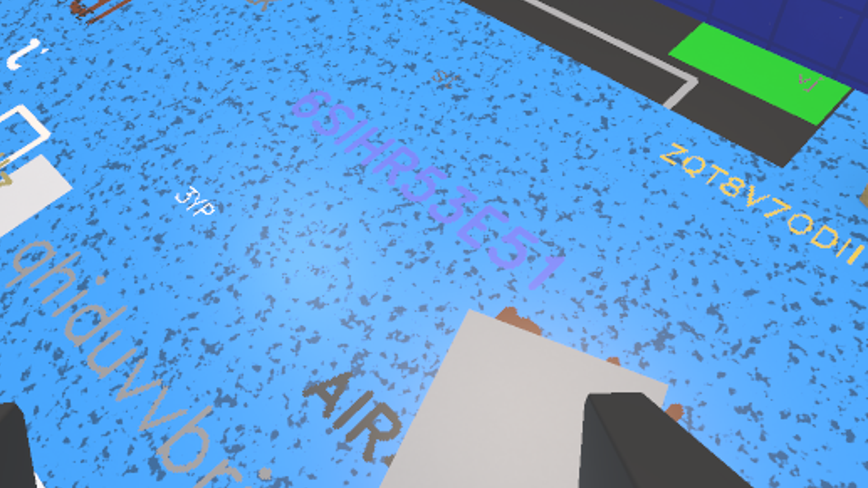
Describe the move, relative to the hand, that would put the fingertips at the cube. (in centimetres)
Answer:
2.9 cm to the right, then 2.4 cm down, then 3.0 cm forward
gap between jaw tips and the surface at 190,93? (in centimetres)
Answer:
around 18.4 cm
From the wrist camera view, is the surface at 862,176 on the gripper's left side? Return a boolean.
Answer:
false
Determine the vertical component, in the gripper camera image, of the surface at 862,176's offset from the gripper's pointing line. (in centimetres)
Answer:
0.4 cm up
